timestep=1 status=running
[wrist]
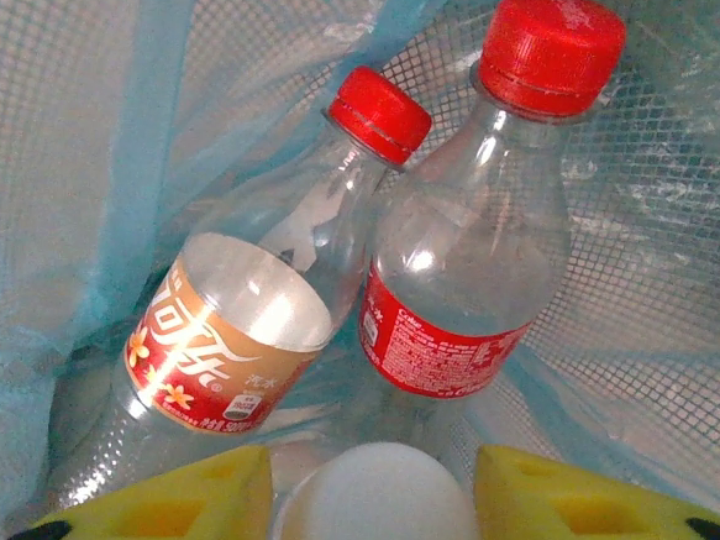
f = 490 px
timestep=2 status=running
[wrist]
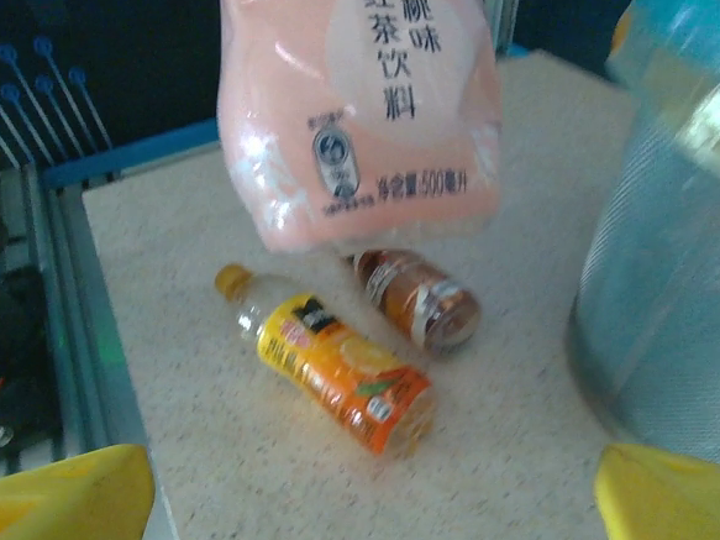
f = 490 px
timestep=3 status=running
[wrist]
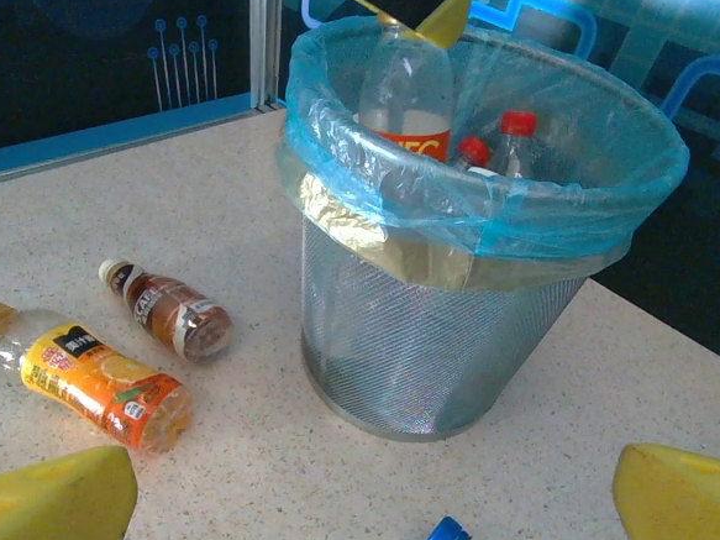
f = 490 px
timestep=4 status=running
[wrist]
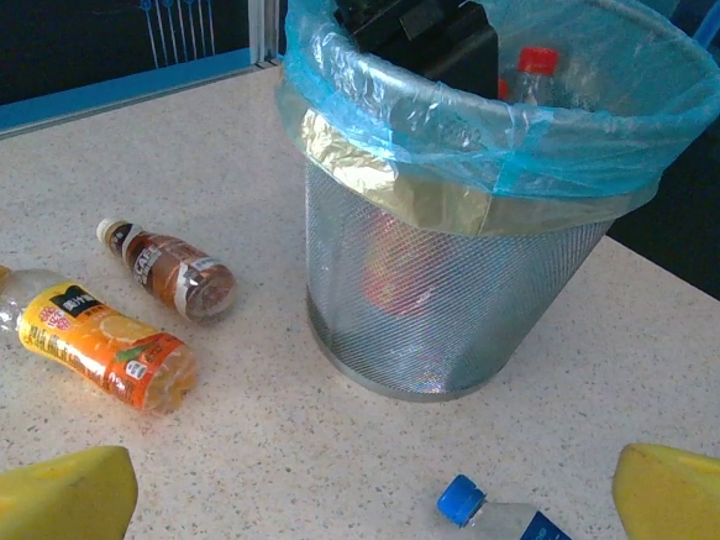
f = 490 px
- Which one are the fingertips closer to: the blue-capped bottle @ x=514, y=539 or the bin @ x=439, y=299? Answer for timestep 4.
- closer: the bin
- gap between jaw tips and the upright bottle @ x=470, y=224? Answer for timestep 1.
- Around 7.9 centimeters, I'd say.
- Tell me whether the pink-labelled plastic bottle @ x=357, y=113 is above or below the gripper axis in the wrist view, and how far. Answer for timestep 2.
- 6.2 centimeters up relative to the gripper axis.
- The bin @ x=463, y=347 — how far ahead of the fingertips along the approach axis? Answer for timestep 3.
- 20.9 centimeters along the approach axis.
